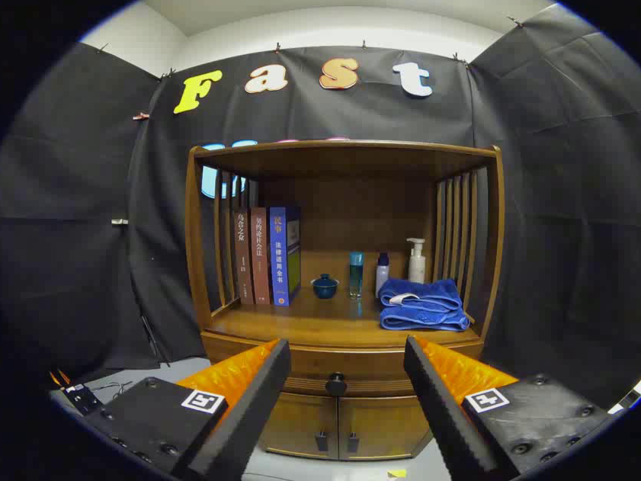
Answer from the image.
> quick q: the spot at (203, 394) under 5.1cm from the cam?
No
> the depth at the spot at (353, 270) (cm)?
62.6cm
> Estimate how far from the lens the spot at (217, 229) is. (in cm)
50.2cm
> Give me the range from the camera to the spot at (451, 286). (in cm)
47.8cm
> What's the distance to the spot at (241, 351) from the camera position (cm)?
40.6cm
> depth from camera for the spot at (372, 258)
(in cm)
71.1cm
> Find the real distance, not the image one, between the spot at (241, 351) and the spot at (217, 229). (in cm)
28.4cm
